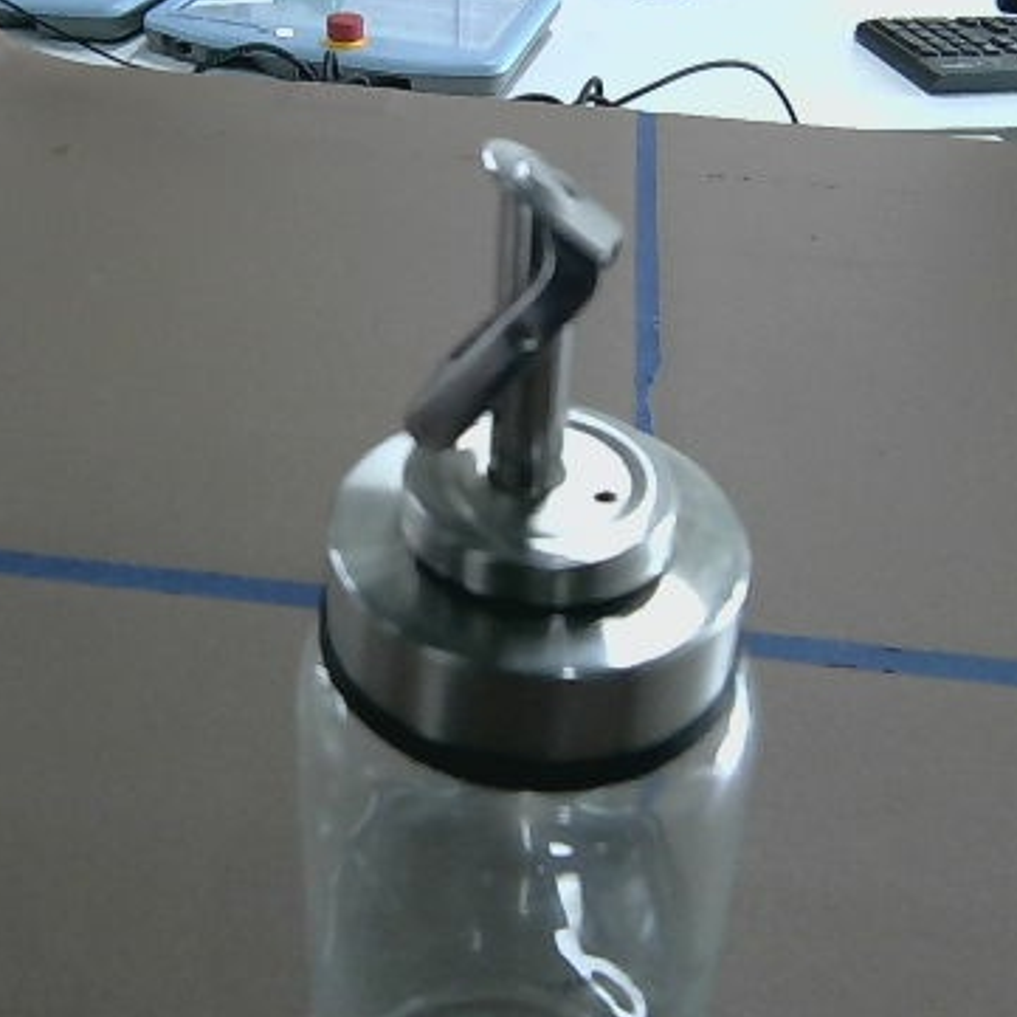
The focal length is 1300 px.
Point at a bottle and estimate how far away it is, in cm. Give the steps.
Location: (528, 705)
Edges: (328, 581), (747, 581)
Size in pixels = 747 - 328 = 419 px
Physical size ≈ 4.9 cm
Distance from the camera = focal length · physical size / size in pixels = 1300 · 4.9 / 419 = 15.2 cm
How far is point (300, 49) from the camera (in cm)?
98.1
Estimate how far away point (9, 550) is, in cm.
39.1
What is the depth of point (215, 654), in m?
0.36
